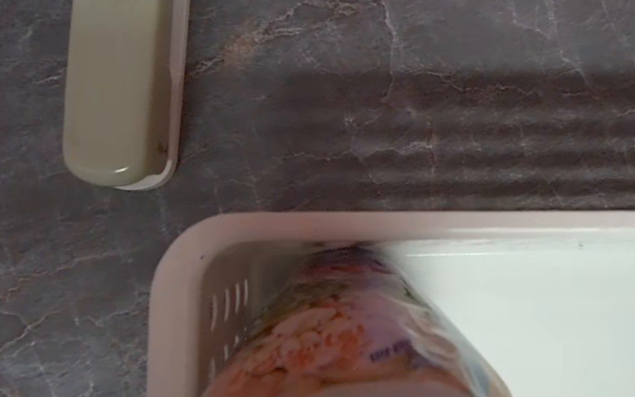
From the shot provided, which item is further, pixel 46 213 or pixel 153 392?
pixel 46 213

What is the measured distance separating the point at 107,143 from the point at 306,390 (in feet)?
0.431

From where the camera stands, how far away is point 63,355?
0.216 m

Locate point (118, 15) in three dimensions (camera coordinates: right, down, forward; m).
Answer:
(-0.064, -0.056, 0.182)

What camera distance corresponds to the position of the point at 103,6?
18.2cm

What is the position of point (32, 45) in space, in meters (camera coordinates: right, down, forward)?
(-0.110, -0.057, 0.222)

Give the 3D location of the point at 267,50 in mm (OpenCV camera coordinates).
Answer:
(-19, -57, 221)

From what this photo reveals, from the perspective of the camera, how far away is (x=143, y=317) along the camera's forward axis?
0.711 ft

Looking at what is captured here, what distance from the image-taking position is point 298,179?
0.717 feet

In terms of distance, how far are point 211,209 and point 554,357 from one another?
14.5 cm

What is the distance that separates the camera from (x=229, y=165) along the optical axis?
21.9 cm

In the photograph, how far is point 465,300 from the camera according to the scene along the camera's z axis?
213 mm

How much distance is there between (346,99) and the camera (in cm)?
22.0

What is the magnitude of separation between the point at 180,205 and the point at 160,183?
0.43 inches

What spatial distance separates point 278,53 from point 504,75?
0.094 metres

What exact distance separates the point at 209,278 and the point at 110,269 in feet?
0.308

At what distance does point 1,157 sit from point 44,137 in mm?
17

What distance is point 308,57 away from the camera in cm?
22.1

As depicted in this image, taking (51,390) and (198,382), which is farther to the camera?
(51,390)

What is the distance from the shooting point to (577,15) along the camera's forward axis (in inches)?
8.68
